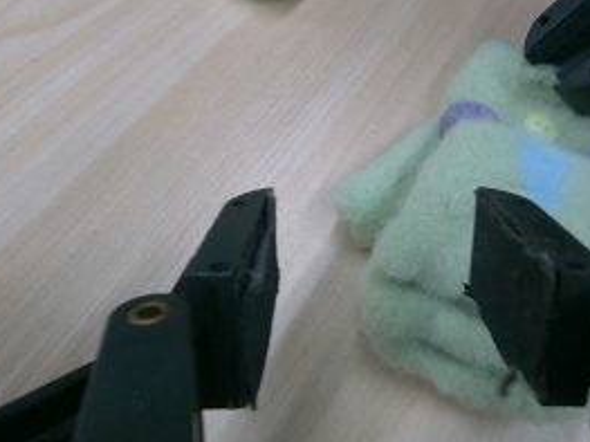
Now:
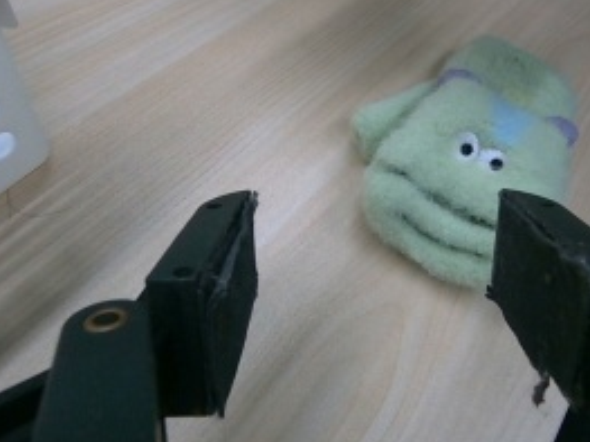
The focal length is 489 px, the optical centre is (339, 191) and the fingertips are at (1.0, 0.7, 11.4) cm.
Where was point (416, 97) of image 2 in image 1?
[415, 154]
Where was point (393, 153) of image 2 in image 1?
[394, 260]
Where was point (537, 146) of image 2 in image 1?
[584, 203]
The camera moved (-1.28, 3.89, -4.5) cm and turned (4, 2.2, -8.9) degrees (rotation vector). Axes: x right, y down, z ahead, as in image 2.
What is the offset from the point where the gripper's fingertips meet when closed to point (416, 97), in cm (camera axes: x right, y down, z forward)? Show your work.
In image 1: (415, 154)
Lens distortion: small
With the camera's turn undone = (415, 154) rotated by (-4, -2.2, 8.9) degrees = (398, 199)
Parallax in y = 199 - 97 = 102 px
Pixels from centre = 199 - 191 = 8 px
Depth = (focal length * move down - pixels from centre * move ahead) / parallax = (489 * 3.89 - 8 * (-4.5)) / 102 = (1902.21 - (-36)) / 102 = 1938.21 / 102 = 19.0 cm
Right of the camera = (x - centre x) * depth / focal length = (416 - 339) * 19.0 / 489 = 3.0 cm
Down from the camera = (y - centre y) * depth / focal length = (97 - 191) * 19.0 / 489 = -3.7 cm
From the fingertips = (right, down, depth) - fingertips = (3.0, -3.7, 19.0) - (1.0, 0.7, 11.4) = (2.0, -4.4, 7.6) cm
Between the fingers? no
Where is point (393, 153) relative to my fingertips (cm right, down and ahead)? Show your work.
In image 1: (394, 260)
Lens distortion: small
With the camera's turn undone = (394, 260) rotated by (-4, -2.2, 8.9) degrees = (362, 301)
Parallax in y = 301 - 153 = 148 px
Pixels from centre = 301 - 191 = 110 px
Depth = (focal length * move down - pixels from centre * move ahead) / parallax = (489 * 3.89 - 110 * (-4.5)) / 148 = (1902.21 - (-495)) / 148 = 2397.21 / 148 = 16.2 cm
Right of the camera = (x - centre x) * depth / focal length = (393 - 339) * 16.2 / 489 = 1.8 cm
Down from the camera = (y - centre y) * depth / focal length = (153 - 191) * 16.2 / 489 = -1.3 cm
From the fingertips = (right, down, depth) - fingertips = (1.8, -1.3, 16.2) - (1.0, 0.7, 11.4) = (0.8, -2.0, 4.8) cm
Between the fingers? no
